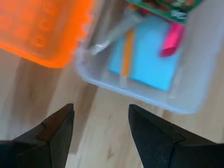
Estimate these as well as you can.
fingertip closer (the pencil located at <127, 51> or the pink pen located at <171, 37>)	pencil
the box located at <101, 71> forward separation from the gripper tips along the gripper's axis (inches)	2.8
